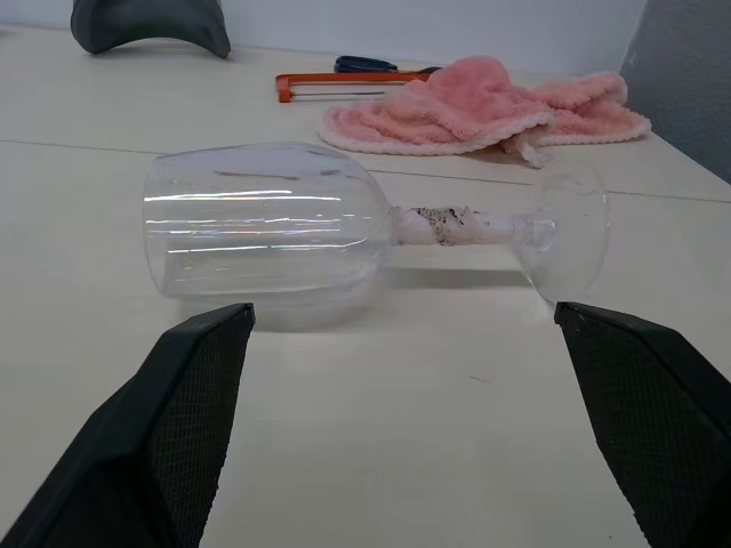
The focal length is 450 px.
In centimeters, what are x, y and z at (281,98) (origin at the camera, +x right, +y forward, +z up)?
(-7.8, 43.4, 17.1)

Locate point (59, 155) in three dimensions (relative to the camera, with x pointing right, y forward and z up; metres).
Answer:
(-0.204, 0.300, 0.080)

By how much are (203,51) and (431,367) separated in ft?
1.850

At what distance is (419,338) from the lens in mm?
185

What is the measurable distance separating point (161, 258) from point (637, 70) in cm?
68.8

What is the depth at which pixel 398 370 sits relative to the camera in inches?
6.69

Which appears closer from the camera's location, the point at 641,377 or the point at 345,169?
the point at 641,377

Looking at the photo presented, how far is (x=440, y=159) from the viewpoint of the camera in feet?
1.154

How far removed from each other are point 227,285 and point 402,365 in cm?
7.4

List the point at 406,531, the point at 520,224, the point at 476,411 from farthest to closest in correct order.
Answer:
the point at 520,224 → the point at 476,411 → the point at 406,531

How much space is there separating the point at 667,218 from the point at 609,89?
8.20 inches

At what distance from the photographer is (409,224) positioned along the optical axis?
19.0 centimetres

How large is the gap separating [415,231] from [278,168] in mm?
62

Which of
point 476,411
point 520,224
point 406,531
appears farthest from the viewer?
point 520,224

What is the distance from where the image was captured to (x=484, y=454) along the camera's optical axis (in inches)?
5.50

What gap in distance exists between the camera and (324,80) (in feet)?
1.602

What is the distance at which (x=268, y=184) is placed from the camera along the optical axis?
171 mm

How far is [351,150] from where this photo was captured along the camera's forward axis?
0.352 meters

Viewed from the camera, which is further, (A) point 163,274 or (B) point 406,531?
(A) point 163,274

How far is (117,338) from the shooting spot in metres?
0.172

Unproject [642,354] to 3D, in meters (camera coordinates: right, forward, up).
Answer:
(0.045, 0.072, -0.013)

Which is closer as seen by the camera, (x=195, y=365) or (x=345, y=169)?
(x=195, y=365)

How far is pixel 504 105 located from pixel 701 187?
16.8 cm
